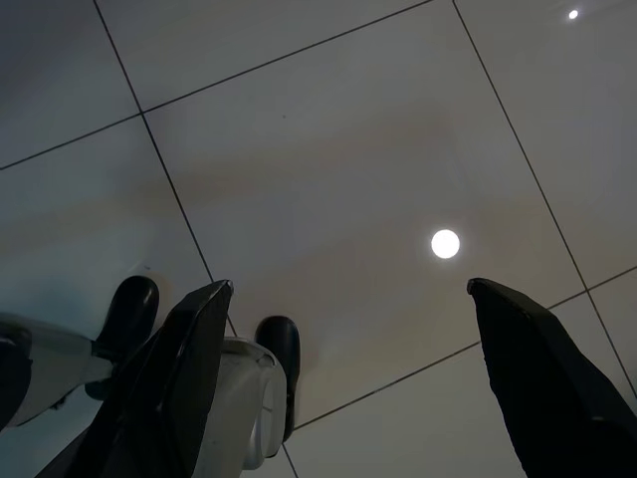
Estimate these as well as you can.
Give the depth of the spot at 227,138 relative to the camera. Reply in plain English.
Answer:
I'd estimate 64.7 centimetres.
Measure the straight-line distance from the spot at 276,43 to the spot at 416,185. Reply in plain English.
Answer:
My estimate is 33.1 centimetres.
Can you measure the spot at 65,131 to the spot at 346,324? Reply in plain English.
Answer:
55.2 centimetres
Give the depth of the spot at 65,131 relative to the camera. Reply in plain English.
Answer:
It's roughly 65.4 centimetres from the lens.
Find the depth of the spot at 345,355. Reply in plain English.
Answer:
The camera is 64.5 centimetres from the spot at 345,355.
How much is the distance from the spot at 227,138 to the spot at 337,223? Reply in plain English.
Answer:
They're about 22.3 centimetres apart.
